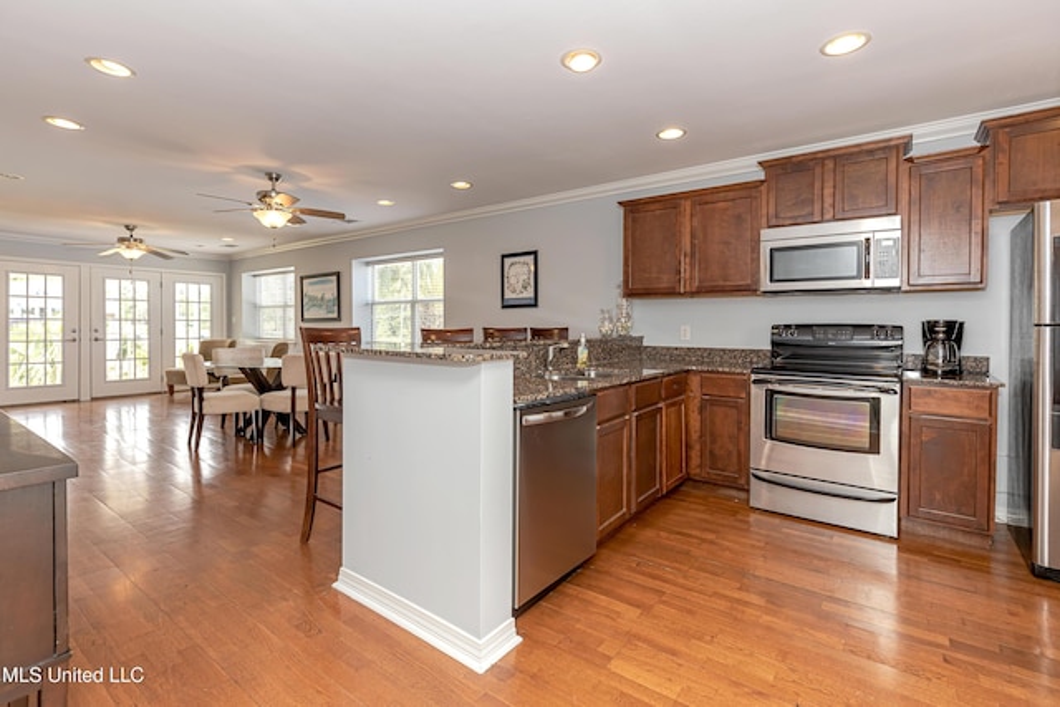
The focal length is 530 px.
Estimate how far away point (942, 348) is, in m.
3.160
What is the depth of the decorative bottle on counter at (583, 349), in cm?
329.9
